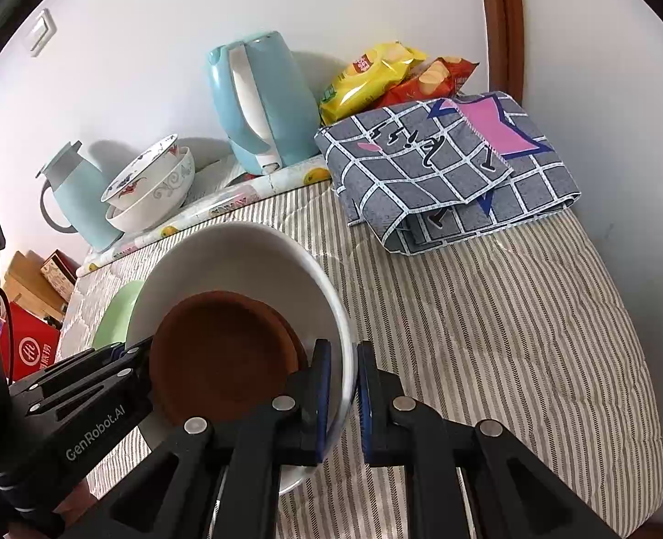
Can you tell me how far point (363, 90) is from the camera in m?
0.342

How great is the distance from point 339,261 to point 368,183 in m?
0.083

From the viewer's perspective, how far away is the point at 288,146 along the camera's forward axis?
357mm

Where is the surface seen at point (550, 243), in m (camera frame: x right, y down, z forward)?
(0.223, -0.028, 0.226)

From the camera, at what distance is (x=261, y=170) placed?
1.238 feet

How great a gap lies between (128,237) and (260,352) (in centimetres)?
47.0

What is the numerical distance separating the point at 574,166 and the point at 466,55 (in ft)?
0.922

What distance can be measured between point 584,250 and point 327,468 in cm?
32.4

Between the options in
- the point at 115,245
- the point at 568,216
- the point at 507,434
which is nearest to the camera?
the point at 507,434

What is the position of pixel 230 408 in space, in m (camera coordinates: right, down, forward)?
(-0.046, 0.061, 0.110)

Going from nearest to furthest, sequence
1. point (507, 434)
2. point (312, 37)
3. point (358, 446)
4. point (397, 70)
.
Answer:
point (507, 434) → point (358, 446) → point (397, 70) → point (312, 37)

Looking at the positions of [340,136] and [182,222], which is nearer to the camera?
[340,136]

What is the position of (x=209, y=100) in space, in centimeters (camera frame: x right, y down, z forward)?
(-22.4, -30.6, 41.2)

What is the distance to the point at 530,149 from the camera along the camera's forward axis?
24.2cm

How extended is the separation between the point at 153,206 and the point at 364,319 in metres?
0.355

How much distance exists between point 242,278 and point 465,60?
0.405 m

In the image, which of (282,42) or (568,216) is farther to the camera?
(282,42)

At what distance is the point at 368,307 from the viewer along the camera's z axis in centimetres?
24.6

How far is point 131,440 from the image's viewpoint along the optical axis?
221 millimetres

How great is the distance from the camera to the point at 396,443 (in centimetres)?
6.4

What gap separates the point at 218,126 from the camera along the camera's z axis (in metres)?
0.458

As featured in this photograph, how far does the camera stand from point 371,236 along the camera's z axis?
0.291 m
